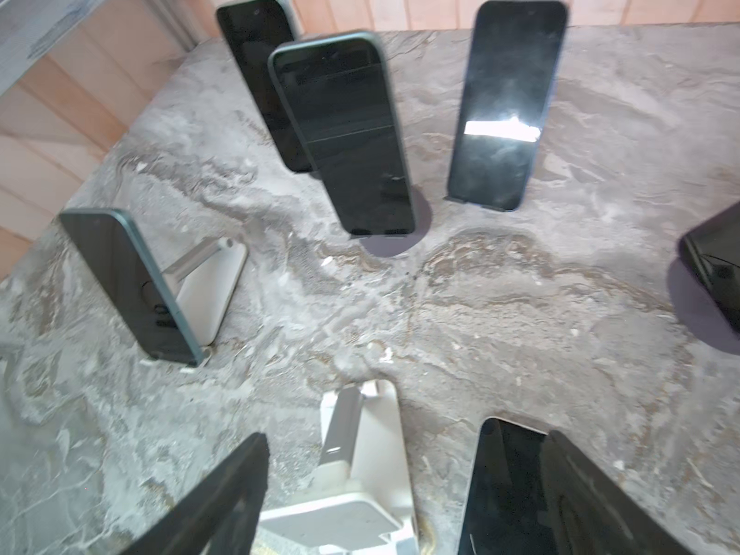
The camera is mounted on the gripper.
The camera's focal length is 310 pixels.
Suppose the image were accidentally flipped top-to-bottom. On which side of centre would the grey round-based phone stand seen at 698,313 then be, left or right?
Right.
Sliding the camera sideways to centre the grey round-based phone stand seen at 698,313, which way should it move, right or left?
Right.
